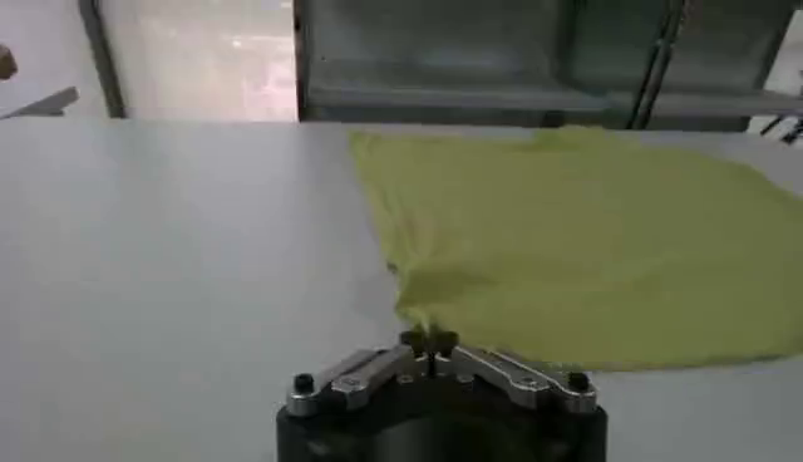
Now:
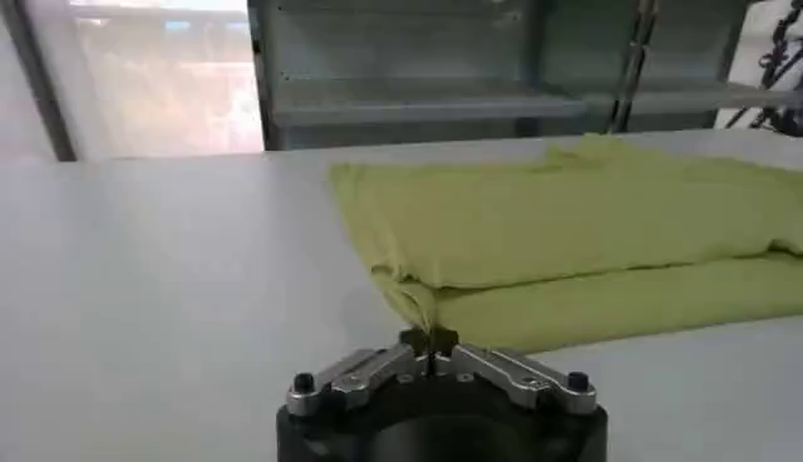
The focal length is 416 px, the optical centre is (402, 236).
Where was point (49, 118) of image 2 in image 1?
[105, 80]
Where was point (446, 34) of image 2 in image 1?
[478, 24]
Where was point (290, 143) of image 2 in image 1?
[321, 119]
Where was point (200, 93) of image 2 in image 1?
[241, 65]
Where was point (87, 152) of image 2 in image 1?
[136, 113]
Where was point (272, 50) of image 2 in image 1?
[312, 29]
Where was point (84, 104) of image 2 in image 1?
[136, 69]
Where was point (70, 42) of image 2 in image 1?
[128, 10]
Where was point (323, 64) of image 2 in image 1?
[358, 45]
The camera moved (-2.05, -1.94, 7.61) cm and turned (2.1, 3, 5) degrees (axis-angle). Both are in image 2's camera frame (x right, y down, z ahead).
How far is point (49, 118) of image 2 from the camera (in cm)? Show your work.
In image 1: (105, 80)
Lens distortion: small
Without the rotation = (105, 80) rotated by (-2.1, -3, -5) degrees = (62, 119)
Disparity in x = 62 - 49 = 13 px
Pixels from centre = 62 - 402 = -340 px
Depth = (focal length * move right - pixels from centre * move ahead) / disparity = (416 * (-2.05) - (-340) * 7.61) / 13 = (-852.8 - (-2587.4)) / 13 = 1734.6 / 13 = 133.4 cm
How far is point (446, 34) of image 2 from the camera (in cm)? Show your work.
In image 1: (478, 24)
Lens distortion: small
Without the rotation = (478, 24) rotated by (-2.1, -3, -5) degrees = (437, 40)
Disparity in x = 437 - 446 = -9 px, too small to triangulate
Depth ≈ 136.6 cm
